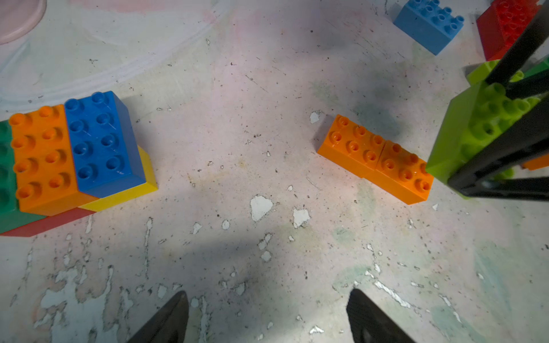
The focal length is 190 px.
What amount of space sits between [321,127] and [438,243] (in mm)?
140

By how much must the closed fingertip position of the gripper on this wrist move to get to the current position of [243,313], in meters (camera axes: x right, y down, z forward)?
(-0.018, 0.039, 0.047)

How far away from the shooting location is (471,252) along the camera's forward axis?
16.9 centimetres

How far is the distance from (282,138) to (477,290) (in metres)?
0.204

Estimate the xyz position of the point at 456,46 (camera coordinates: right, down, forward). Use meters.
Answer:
(0.224, -0.153, 0.230)

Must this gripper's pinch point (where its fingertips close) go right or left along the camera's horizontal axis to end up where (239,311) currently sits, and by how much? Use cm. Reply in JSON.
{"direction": "left", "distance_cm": 2.1}

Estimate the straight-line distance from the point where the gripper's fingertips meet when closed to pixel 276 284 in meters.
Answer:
0.058

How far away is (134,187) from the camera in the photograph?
0.140 meters

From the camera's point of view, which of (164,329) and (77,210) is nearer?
(164,329)

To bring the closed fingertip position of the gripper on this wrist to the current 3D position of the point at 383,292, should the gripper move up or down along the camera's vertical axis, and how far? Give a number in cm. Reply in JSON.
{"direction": "down", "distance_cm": 3.1}

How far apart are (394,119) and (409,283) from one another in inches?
5.63

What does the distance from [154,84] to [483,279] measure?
337 mm

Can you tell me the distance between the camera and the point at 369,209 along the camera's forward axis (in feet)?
0.557

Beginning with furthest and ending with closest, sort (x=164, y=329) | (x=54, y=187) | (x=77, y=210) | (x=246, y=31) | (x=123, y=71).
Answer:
1. (x=246, y=31)
2. (x=123, y=71)
3. (x=77, y=210)
4. (x=54, y=187)
5. (x=164, y=329)

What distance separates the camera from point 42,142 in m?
0.124

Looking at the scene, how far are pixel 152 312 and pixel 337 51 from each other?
11.13 inches

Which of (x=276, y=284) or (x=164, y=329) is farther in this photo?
(x=276, y=284)

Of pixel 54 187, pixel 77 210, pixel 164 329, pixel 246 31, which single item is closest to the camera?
pixel 164 329

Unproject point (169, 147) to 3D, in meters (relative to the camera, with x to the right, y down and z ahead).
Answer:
(-0.087, -0.029, 0.169)

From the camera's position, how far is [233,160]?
17.1 centimetres

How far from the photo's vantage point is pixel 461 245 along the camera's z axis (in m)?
0.169

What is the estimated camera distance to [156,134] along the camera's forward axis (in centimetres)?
17.1

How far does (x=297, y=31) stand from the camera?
0.214 m

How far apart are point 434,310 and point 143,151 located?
262mm

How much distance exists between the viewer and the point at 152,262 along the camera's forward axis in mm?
146

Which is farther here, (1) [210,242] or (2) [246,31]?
(2) [246,31]

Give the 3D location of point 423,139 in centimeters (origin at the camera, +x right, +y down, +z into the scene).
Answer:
(15.6, -4.2, 19.3)
